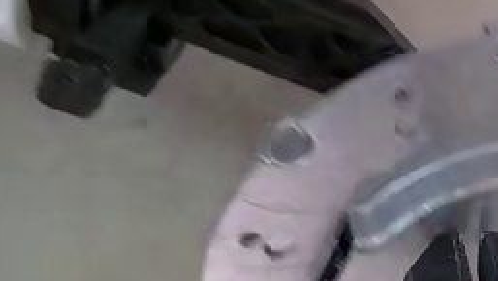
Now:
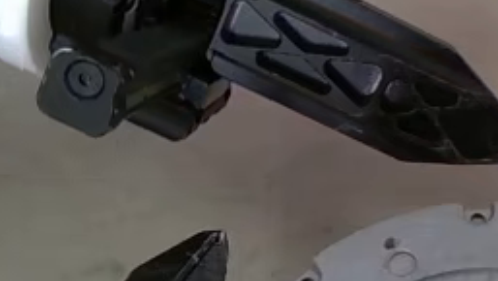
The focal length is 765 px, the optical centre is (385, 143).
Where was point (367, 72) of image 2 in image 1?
[293, 32]
